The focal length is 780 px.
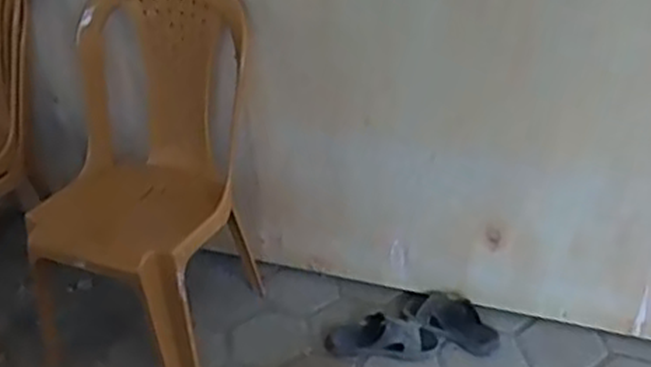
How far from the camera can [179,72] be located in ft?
5.962

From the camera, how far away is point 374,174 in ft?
6.127

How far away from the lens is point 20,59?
1929 millimetres

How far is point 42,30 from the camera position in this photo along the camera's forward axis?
6.238 feet

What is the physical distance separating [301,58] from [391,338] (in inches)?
27.24

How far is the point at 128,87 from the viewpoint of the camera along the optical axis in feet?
6.073

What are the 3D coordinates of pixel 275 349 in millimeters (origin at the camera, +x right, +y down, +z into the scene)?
(-126, 415, 1969)

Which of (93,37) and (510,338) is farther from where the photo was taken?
(510,338)

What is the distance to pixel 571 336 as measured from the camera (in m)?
1.863

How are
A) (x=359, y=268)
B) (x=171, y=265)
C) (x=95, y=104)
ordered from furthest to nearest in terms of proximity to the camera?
1. (x=359, y=268)
2. (x=95, y=104)
3. (x=171, y=265)

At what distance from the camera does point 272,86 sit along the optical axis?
1784mm

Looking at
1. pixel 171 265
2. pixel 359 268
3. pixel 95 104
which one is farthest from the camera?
pixel 359 268

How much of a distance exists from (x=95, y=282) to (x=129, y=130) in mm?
428

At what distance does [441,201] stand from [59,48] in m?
1.002

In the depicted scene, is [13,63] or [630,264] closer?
[630,264]

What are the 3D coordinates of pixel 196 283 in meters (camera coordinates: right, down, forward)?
(-0.338, 0.262, 2.066)

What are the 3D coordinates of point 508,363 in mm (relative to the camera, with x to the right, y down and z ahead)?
(430, 421, 1831)

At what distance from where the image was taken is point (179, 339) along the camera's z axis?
1671 millimetres

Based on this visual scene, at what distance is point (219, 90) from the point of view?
5.980 ft

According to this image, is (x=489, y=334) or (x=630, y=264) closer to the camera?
(x=630, y=264)

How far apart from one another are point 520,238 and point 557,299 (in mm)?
195

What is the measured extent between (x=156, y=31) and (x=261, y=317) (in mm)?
768

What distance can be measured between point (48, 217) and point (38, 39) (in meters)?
0.434
